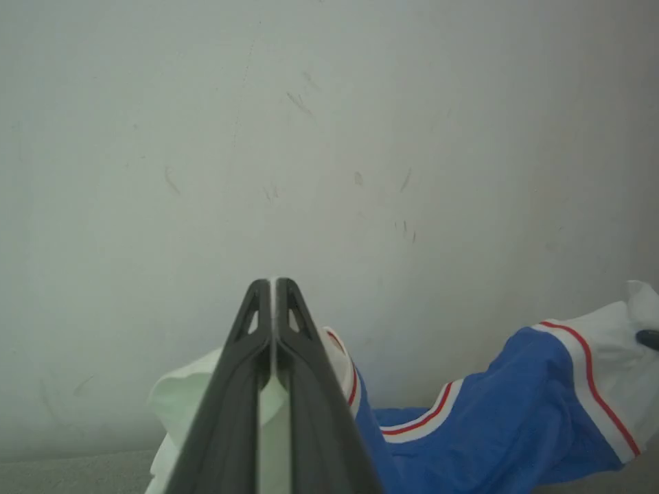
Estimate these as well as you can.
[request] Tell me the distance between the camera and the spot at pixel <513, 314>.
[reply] ~0.550 m.
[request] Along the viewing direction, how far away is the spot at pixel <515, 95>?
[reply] ~0.426 m.
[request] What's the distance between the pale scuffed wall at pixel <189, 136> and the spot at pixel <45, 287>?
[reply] ~0.197 m.
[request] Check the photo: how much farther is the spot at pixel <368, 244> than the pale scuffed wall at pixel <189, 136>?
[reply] ~0.111 m.
